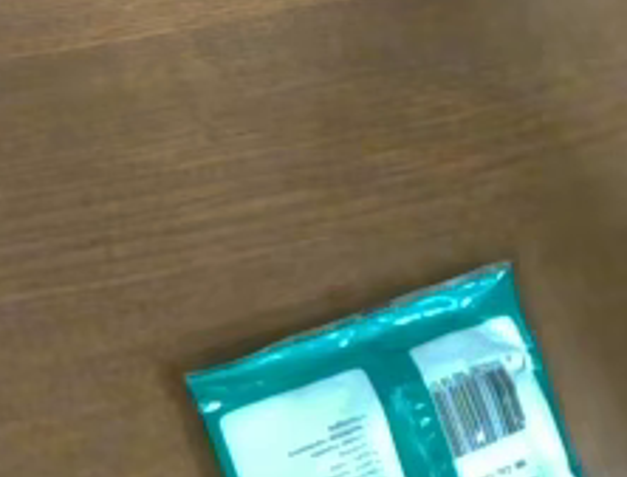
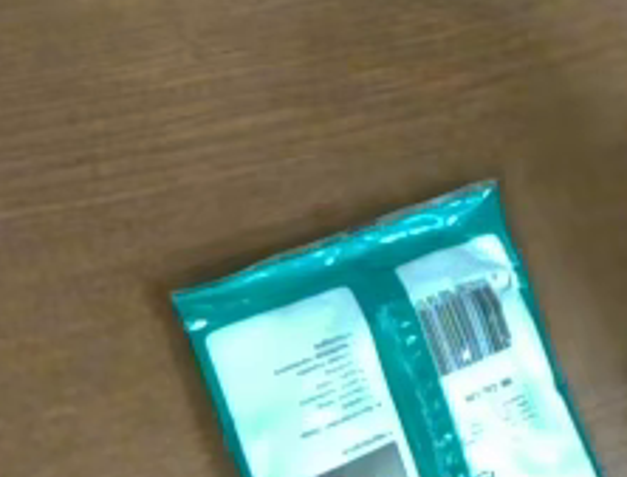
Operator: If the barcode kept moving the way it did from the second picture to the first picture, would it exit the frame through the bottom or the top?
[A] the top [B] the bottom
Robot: B
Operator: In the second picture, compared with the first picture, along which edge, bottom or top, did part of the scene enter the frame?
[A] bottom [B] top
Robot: A
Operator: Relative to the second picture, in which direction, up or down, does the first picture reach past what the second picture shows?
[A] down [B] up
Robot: B
